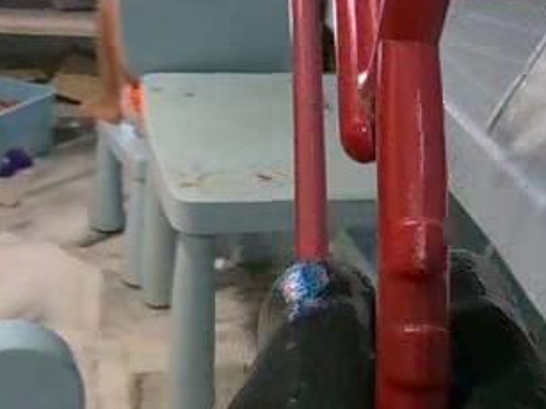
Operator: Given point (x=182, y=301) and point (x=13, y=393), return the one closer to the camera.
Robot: Point (x=13, y=393) sits closer.
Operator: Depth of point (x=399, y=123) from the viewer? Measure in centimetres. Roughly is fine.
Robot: That's 6cm.
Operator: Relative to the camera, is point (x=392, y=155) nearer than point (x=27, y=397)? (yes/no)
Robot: yes
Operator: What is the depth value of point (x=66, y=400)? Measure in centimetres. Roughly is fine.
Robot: It's about 37cm away.
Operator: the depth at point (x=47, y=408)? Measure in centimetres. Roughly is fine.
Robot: 37cm or so.
